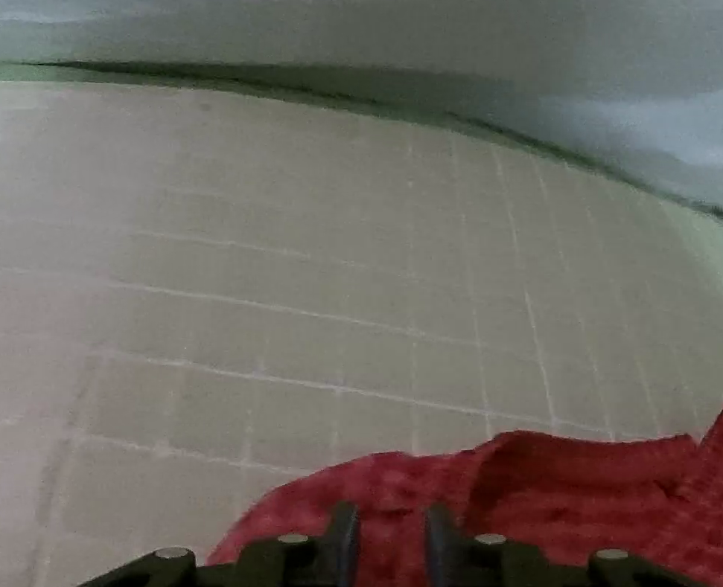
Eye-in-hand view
Question: What's the depth of pixel (437, 361) in this frame?
a. 14.2 centimeters
b. 29.3 centimeters
Answer: b

Question: Report the depth value at pixel (226, 126).
a. 96.0 centimeters
b. 41.7 centimeters
c. 145.7 centimeters
d. 63.3 centimeters
Answer: b

Question: Which has the larger depth value, pixel (654, 125) or pixel (255, 288)?
a. pixel (654, 125)
b. pixel (255, 288)
Answer: a

Question: Quick sanity check: pixel (700, 42) more than 30 centimeters out from the camera?
a. No
b. Yes
Answer: b

Question: Where along the depth axis is pixel (431, 117), counting from the camera?
a. 23.5 centimeters
b. 104.5 centimeters
c. 49.6 centimeters
d. 11.2 centimeters
Answer: c

